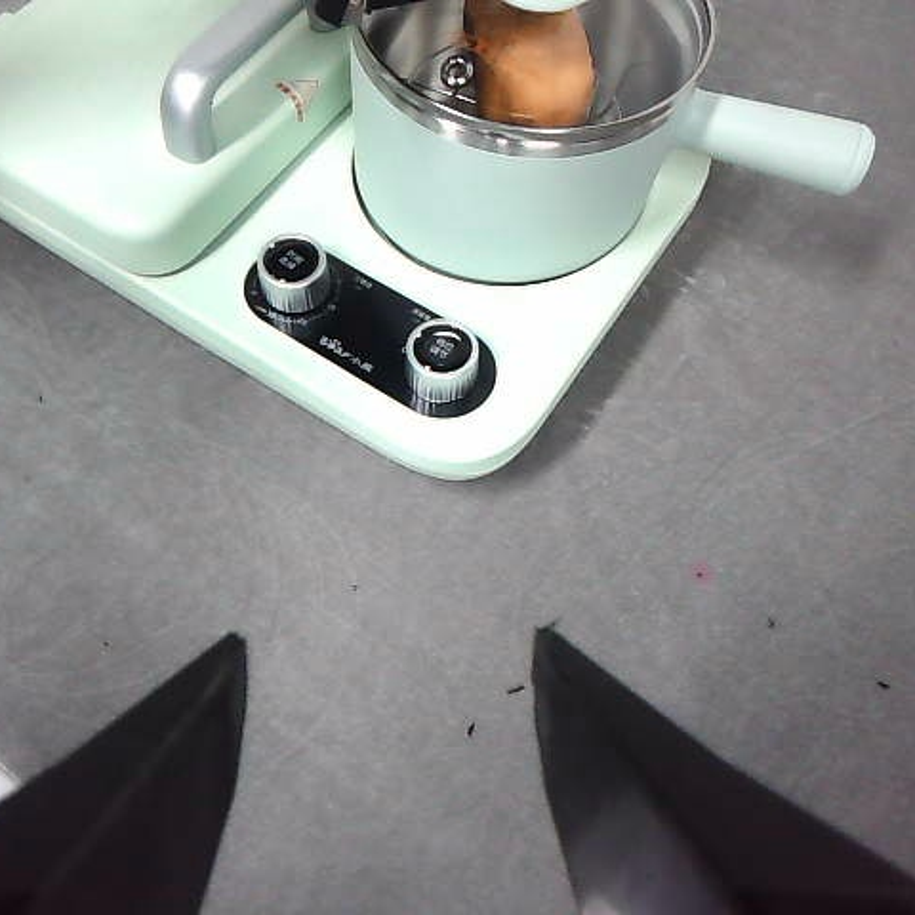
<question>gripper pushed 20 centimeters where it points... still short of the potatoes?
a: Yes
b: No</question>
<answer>a</answer>
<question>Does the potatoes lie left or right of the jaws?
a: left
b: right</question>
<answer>b</answer>
